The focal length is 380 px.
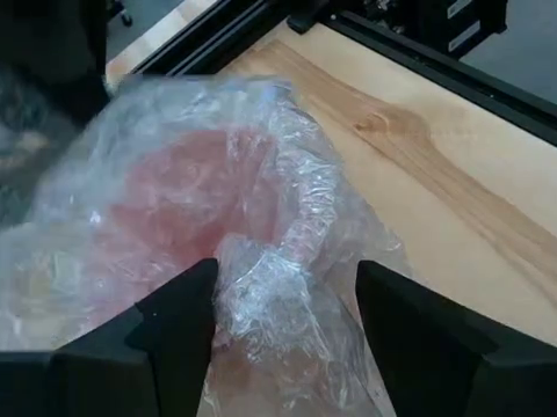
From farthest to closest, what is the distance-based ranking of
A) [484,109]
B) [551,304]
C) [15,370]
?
[484,109]
[551,304]
[15,370]

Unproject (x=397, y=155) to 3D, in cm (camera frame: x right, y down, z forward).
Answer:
(7.0, -3.1, 22.8)

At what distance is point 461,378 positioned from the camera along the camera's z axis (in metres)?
0.063

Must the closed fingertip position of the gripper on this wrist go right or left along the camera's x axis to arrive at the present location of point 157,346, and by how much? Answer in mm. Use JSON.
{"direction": "left", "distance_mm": 23}

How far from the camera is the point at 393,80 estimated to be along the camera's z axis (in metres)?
0.260

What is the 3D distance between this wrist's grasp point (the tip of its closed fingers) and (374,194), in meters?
0.126

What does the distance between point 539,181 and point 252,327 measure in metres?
0.169

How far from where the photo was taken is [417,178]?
21.5 cm

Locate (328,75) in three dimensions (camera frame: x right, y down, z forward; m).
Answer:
(0.038, -0.102, 0.291)

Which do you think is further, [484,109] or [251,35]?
[251,35]

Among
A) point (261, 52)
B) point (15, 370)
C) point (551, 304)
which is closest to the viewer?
point (15, 370)

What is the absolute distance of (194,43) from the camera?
0.360m

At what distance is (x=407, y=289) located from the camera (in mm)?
86

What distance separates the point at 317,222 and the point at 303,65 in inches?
9.22

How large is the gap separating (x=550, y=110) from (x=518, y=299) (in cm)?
10.7

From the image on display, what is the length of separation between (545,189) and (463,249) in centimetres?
4.8

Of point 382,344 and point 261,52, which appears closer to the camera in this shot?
point 382,344

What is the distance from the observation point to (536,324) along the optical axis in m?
0.159

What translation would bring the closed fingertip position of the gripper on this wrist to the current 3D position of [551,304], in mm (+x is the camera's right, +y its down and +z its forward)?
(110, 20, 51)

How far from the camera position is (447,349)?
6.6cm

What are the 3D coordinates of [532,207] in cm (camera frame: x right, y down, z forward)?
(12.0, 0.0, 18.3)

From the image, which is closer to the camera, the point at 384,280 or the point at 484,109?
the point at 384,280

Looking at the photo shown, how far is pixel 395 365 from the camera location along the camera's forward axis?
0.277 feet

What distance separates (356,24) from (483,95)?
13.6 centimetres

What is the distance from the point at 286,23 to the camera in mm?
355

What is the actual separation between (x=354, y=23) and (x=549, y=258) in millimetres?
238

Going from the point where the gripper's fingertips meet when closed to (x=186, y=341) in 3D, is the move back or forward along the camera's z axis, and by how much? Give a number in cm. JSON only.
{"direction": "back", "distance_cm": 3.8}
